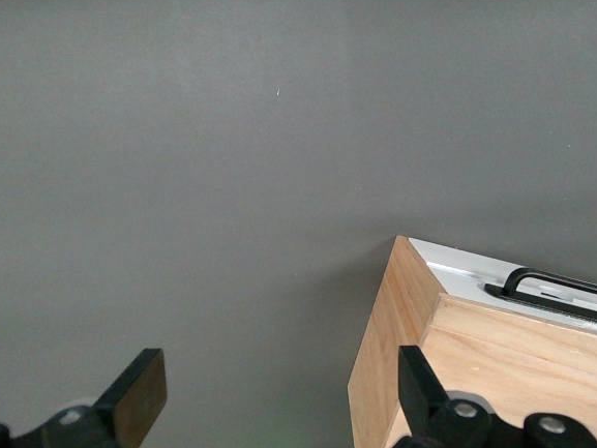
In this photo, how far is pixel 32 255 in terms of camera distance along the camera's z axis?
0.597 m

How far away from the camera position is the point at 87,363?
64.0cm

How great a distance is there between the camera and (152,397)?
5.56 inches

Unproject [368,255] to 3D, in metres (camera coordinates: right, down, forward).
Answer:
(0.101, 0.044, 0.575)

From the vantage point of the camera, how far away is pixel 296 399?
0.641 meters

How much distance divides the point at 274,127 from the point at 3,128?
1.217ft

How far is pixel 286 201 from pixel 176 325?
25.8 centimetres

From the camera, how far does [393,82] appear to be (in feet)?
1.691

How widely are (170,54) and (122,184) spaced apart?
0.189 m

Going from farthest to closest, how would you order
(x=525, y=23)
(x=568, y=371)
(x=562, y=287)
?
(x=525, y=23) → (x=562, y=287) → (x=568, y=371)

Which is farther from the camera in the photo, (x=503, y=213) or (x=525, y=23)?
(x=503, y=213)

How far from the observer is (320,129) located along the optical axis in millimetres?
534

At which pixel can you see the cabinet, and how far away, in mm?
(491, 383), 379 mm

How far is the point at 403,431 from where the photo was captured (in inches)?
15.68

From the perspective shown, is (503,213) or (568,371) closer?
(568,371)

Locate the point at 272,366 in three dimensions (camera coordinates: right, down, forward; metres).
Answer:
(-0.040, 0.223, 0.627)

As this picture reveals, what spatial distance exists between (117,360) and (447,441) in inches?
25.68

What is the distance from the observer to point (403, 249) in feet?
1.718
